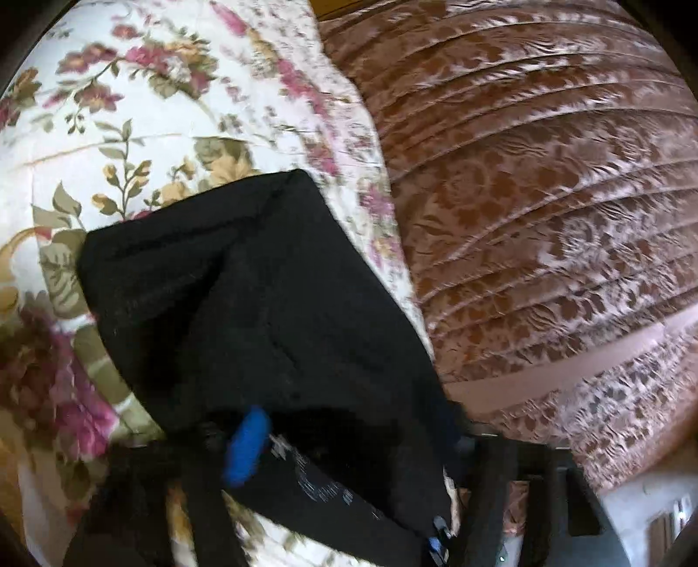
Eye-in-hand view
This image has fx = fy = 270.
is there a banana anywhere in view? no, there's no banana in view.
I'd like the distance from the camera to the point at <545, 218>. About 43 cm
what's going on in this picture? a folded black piece of cloth lies on white floral fabric next to a shiny brown patterned fabric, with dark gripper fingers at the bottom edge.
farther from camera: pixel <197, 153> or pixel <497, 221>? Pixel <497, 221>
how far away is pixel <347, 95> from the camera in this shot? About 43 cm
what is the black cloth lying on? white fabric with a floral print
